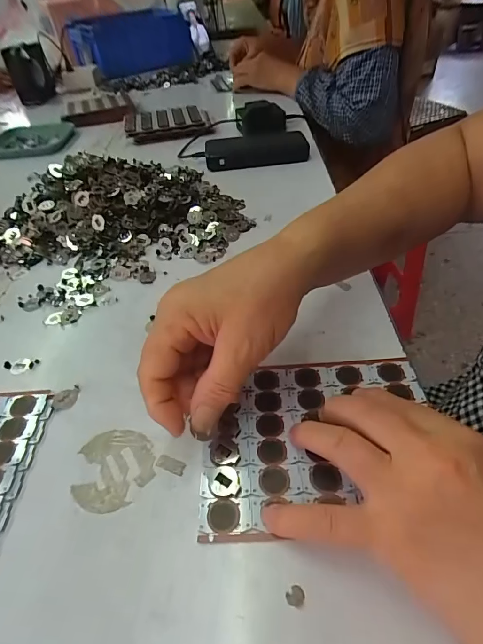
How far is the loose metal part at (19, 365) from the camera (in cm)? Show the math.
Opposite edges: (3, 367), (40, 363)
Real span ≈ 3.1 cm
Span in the image = √((40 − 3)² + (367 − 363)²) = 37 px
Focal length ≈ 360 px
Depth = focal length × real span / span in the image = 360 × 3.1 / 37 = 30.2 cm
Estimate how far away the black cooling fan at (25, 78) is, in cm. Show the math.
Opposite edges: (19, 44), (43, 104)
Real span ≈ 15.5 cm
Span in the image = √((43 − 19)² + (104 − 44)²) = 65 px
Depth = focal length × real span / span in the image = 360 × 15.5 / 65 = 85.8 cm
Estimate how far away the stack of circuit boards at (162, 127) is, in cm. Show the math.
Opposite edges: (124, 130), (210, 119)
Real span ≈ 16.1 cm
Span in the image = √((210 − 124)² + (130 − 119)²) = 87 px
Depth = focal length × real span / span in the image = 360 × 16.1 / 87 = 66.6 cm
